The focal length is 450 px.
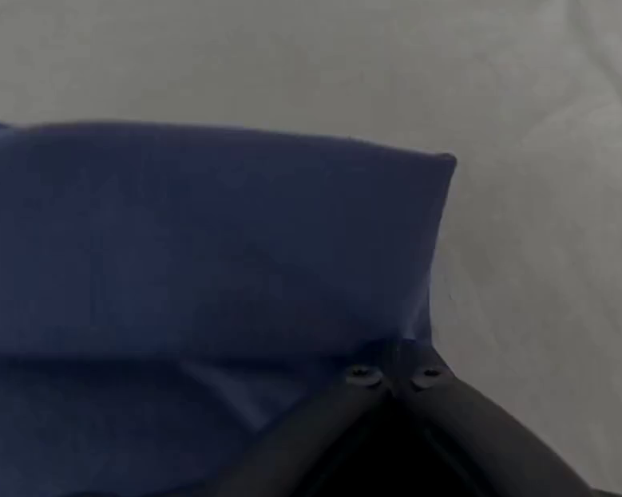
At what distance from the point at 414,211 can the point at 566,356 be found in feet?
0.232

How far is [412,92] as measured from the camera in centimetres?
19.9

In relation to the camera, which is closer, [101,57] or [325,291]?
[325,291]

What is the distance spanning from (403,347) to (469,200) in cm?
7.3

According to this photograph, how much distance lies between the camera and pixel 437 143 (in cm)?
17.8

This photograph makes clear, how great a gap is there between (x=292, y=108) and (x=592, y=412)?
161 mm

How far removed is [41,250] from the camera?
0.332ft

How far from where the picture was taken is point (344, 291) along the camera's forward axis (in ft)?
0.362

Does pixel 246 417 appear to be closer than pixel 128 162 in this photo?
No

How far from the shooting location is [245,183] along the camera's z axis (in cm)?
9.9

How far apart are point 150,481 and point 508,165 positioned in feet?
0.555

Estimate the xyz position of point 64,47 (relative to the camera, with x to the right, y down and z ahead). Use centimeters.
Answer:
(-14.2, -10.1, 21.4)

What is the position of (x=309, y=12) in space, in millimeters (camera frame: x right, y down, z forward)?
(-5, -136, 240)

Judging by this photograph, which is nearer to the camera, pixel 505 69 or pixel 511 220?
pixel 511 220

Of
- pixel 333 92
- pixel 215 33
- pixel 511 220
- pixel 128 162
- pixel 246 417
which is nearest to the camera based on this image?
pixel 128 162

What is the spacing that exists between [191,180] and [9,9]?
0.894 feet

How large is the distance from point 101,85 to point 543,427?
0.728 ft

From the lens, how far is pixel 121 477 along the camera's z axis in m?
0.111

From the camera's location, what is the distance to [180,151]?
0.314ft

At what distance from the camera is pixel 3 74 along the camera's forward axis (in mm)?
199

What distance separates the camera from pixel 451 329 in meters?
0.130

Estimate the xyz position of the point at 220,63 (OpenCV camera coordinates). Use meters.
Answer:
(-0.047, -0.088, 0.207)

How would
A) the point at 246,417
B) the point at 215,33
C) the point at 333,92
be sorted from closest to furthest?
1. the point at 246,417
2. the point at 333,92
3. the point at 215,33
